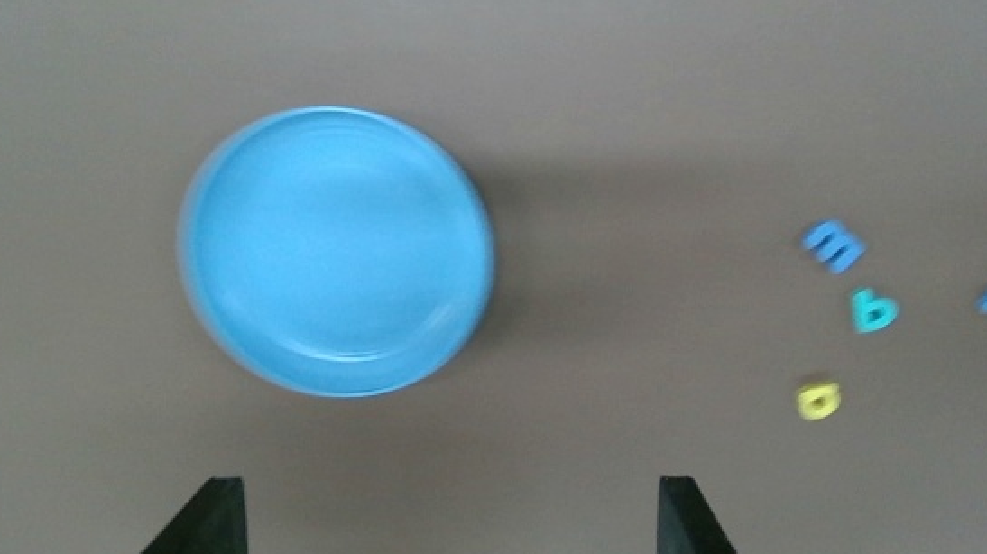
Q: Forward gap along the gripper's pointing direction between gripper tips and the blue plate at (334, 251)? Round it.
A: 31 centimeters
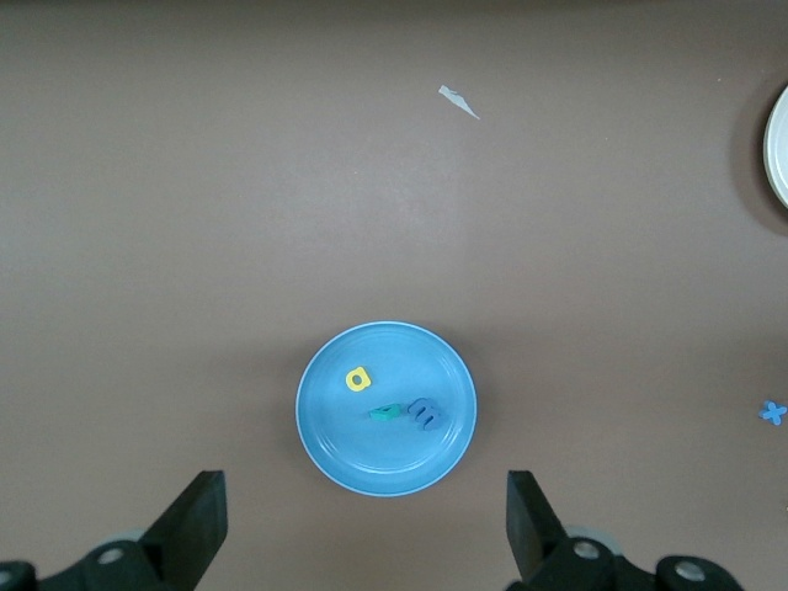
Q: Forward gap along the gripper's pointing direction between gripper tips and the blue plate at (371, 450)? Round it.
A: 37 centimeters
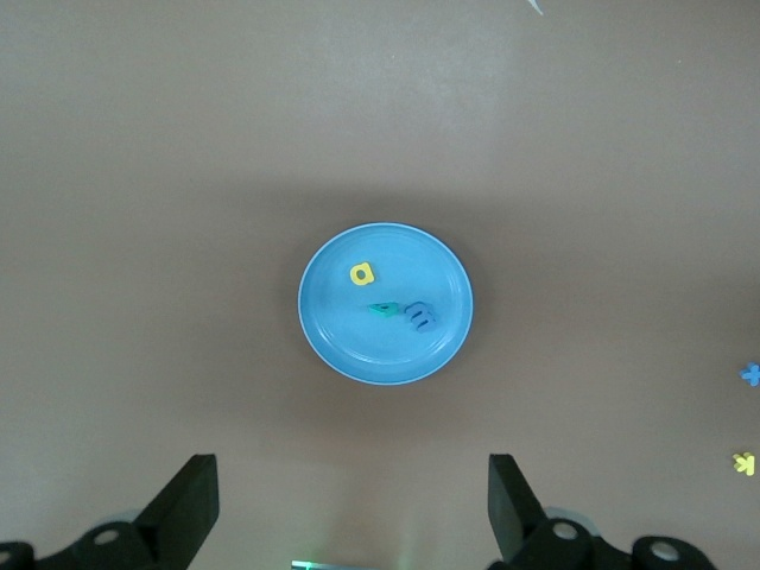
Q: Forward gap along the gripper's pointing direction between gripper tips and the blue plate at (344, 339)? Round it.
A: 39 centimeters
